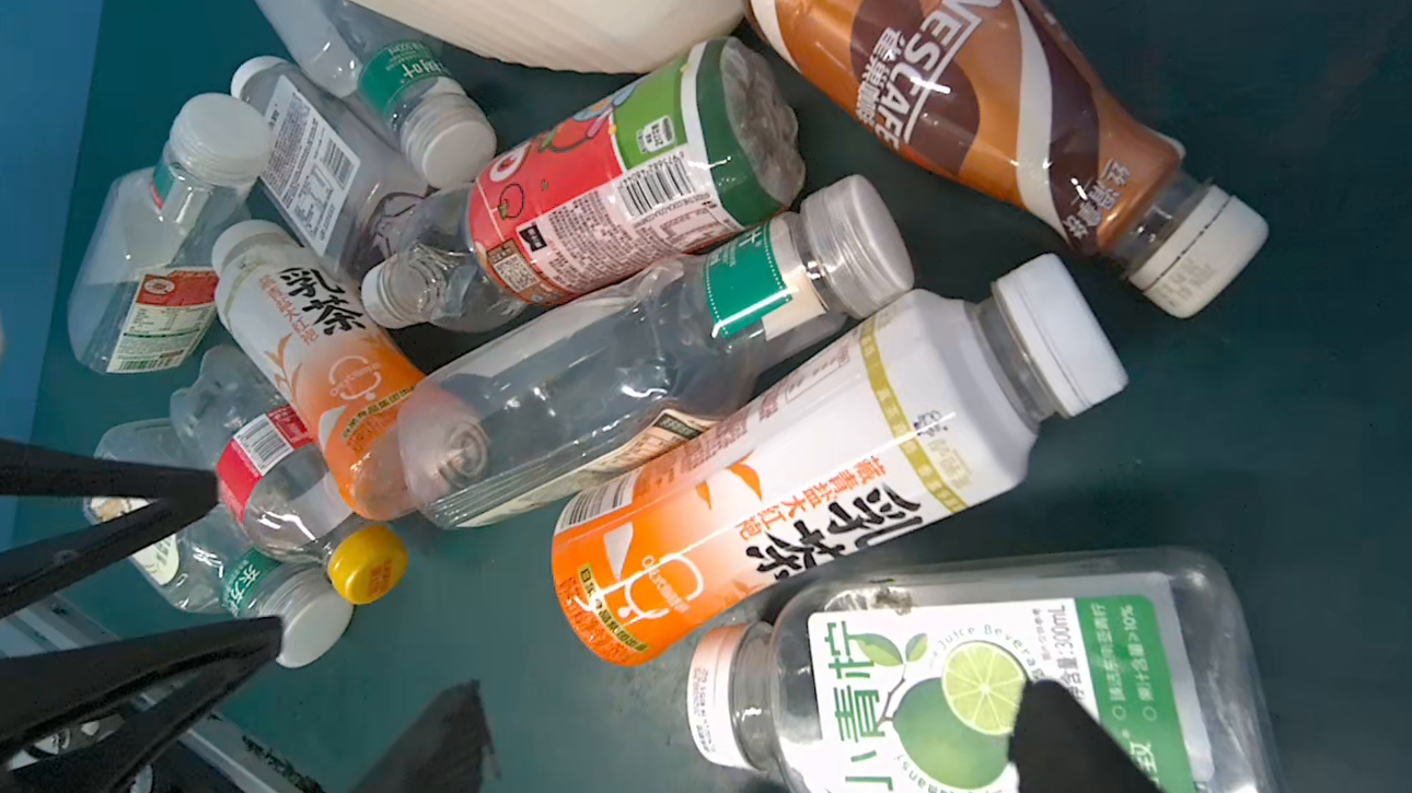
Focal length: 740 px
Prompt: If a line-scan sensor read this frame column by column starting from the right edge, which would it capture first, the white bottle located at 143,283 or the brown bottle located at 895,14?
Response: The brown bottle

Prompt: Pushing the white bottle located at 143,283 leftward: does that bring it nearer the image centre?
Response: No

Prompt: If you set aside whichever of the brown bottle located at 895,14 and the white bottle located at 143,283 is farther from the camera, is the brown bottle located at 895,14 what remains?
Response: Yes

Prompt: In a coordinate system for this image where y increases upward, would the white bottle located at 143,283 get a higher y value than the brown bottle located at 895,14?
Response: No

